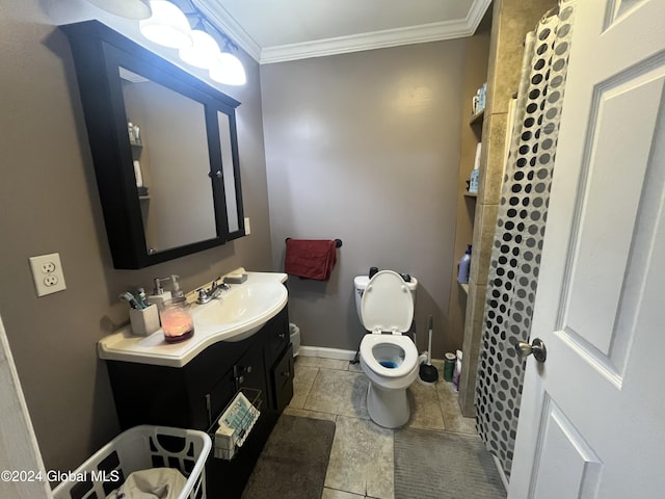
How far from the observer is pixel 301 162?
82.0 inches

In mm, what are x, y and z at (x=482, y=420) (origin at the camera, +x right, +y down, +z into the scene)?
(814, 927, 1465)

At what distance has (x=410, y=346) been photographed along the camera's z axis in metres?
1.75

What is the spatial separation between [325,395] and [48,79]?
6.85 feet

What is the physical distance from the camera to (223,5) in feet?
4.85

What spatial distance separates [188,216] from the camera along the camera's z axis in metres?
1.34

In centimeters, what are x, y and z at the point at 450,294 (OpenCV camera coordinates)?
(90, 35, 206)

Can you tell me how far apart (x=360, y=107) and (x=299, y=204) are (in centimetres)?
83

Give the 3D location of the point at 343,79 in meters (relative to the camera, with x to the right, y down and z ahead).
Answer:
(0.08, -1.21, 1.92)

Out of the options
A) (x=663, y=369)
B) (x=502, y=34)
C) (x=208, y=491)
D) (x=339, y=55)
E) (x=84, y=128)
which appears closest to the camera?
(x=663, y=369)

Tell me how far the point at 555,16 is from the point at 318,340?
2369 millimetres

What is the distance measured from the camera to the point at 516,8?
4.17ft

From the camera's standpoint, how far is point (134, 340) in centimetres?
99

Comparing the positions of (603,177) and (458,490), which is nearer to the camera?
(603,177)

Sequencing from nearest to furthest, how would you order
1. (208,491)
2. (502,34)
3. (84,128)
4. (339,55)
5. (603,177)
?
1. (603,177)
2. (84,128)
3. (208,491)
4. (502,34)
5. (339,55)

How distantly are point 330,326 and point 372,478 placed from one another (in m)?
1.08

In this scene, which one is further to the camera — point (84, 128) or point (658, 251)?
point (84, 128)

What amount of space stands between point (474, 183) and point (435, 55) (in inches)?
35.0

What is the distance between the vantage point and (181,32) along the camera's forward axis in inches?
42.4

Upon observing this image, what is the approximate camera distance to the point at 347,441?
1581mm

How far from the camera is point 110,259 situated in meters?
1.00

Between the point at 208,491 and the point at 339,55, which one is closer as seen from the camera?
the point at 208,491

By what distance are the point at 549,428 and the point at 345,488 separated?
1034 millimetres
